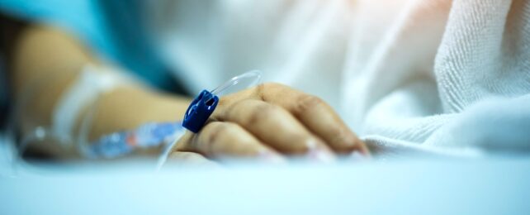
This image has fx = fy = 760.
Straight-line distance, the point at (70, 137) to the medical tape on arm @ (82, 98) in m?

0.042m

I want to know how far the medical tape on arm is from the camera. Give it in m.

0.588m

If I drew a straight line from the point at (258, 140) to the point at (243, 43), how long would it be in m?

0.242m

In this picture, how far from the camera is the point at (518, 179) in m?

0.248m

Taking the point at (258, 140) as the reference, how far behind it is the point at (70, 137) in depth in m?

0.286m

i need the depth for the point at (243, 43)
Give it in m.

0.507m

